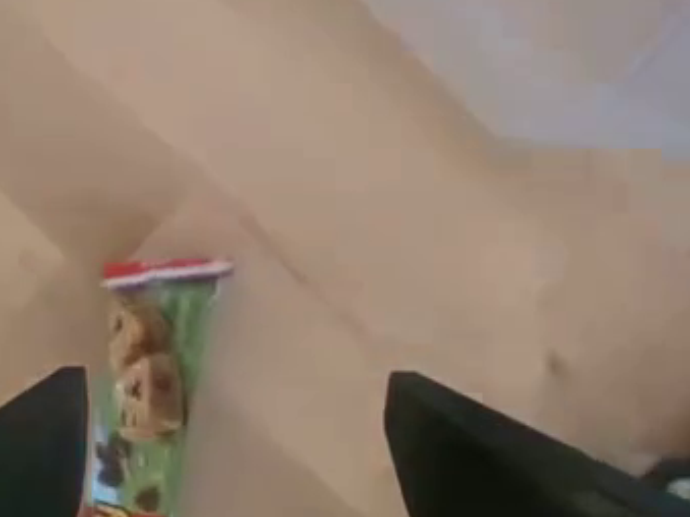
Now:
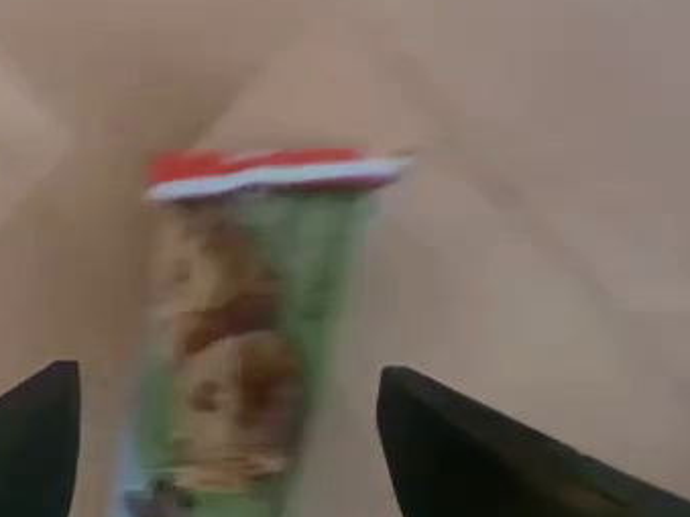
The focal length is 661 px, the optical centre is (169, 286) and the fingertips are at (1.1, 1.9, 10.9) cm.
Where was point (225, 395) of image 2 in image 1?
[144, 388]
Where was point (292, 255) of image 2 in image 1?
[175, 314]
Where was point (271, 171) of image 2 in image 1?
[162, 271]
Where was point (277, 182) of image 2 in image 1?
[165, 277]
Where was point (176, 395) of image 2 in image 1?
[120, 388]
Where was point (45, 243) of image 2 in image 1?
[50, 311]
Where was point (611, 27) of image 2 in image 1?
[343, 189]
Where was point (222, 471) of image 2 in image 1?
[145, 429]
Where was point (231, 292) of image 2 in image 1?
[144, 333]
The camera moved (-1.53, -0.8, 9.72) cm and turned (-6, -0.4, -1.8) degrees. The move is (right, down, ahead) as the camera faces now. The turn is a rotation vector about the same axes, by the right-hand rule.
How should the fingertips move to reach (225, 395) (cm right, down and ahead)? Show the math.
Match in image 1: (144, 388)
Lens distortion: small
Corrected for the turn = (144, 388) rotated by (6, 0.4, 1.8) degrees = (147, 317)
Disparity in x = 147 - 225 = -78 px
Pixels from centre = 147 - 169 = -22 px
Depth = (focal length * move right - pixels from centre * move ahead) / disparity = (661 * (-1.53) - (-22) * 9.72) / (-78) = (-1011.33 - (-213.84)) / (-78) = -797.49 / (-78) = 10.2 cm
Right of the camera = (x - centre x) * depth / focal length = (225 - 169) * 10.2 / 661 = 0.9 cm
Down from the camera = (y - centre y) * depth / focal length = (395 - 286) * 10.2 / 661 = 1.7 cm
From the fingertips = (right, down, depth) - fingertips = (0.9, 1.7, 10.2) - (1.1, 1.9, 10.9) = (-0.2, -0.2, -0.7) cm
Would closing now pinch that exact spot? yes
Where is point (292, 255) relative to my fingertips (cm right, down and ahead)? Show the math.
Match in image 1: (175, 314)
Lens distortion: small
Corrected for the turn = (175, 314) rotated by (6, 0.4, 1.8) degrees = (180, 245)
Disparity in x = 180 - 292 = -112 px
Pixels from centre = 180 - 169 = 11 px
Depth = (focal length * move right - pixels from centre * move ahead) / disparity = (661 * (-1.53) - 11 * 9.72) / (-112) = (-1011.33 - 106.92) / (-112) = -1118.25 / (-112) = 10.0 cm
Right of the camera = (x - centre x) * depth / focal length = (292 - 169) * 10.0 / 661 = 1.9 cm
Down from the camera = (y - centre y) * depth / focal length = (255 - 286) * 10.0 / 661 = -0.5 cm
From the fingertips = (right, down, depth) - fingertips = (1.9, -0.5, 10.0) - (1.1, 1.9, 10.9) = (0.8, -2.4, -0.9) cm
Would closing now pinch that exact spot? no
